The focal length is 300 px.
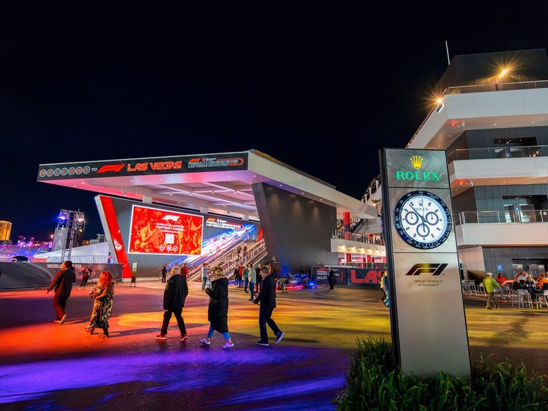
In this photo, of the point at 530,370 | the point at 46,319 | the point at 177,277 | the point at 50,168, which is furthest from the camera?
the point at 50,168

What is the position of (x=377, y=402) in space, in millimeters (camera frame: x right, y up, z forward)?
(975, -1858, 2771)

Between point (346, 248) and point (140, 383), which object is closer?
point (140, 383)

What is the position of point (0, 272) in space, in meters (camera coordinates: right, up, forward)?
(-15.57, -3.80, 17.12)

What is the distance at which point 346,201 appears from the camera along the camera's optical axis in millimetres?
34184

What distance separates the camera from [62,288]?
8.34 meters

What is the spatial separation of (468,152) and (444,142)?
4690 mm

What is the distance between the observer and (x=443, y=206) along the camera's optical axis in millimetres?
4080

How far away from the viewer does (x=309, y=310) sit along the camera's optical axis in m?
11.3

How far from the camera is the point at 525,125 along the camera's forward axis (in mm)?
23911

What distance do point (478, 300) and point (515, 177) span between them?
11615mm

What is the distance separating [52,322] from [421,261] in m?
9.61

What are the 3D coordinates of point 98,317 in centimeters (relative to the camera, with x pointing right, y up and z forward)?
(-405, -259, 688)

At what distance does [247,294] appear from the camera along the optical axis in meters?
17.7

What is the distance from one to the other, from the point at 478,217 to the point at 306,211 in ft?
47.6

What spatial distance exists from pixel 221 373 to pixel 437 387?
298cm

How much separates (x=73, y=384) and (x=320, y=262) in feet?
93.0

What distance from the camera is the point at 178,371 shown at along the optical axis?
4.61 metres

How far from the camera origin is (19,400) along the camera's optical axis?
353 centimetres

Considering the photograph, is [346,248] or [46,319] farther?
[346,248]

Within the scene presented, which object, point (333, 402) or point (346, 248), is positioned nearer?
point (333, 402)

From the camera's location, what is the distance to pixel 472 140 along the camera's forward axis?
24397 mm

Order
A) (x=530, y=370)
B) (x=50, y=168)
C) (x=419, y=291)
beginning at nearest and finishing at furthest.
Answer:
(x=419, y=291), (x=530, y=370), (x=50, y=168)
